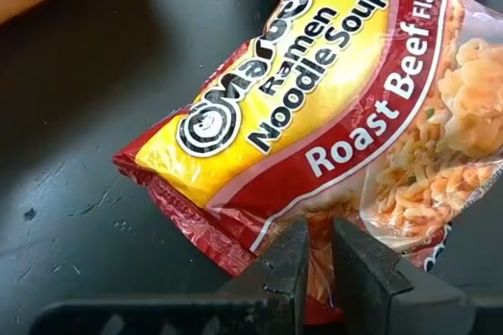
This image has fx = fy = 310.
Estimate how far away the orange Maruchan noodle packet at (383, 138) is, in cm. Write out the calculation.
True size ≈ 8.7 cm
Opposite edges: (268, 23), (458, 213)
Size in pixels = √((458 - 268)² + (213 - 23)²) = 269 px
Distance = focal length × true size / size in pixels = 310 × 8.7 / 269 = 10.0 cm
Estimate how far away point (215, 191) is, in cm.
9.2
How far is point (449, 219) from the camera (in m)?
0.095
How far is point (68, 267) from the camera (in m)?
0.113
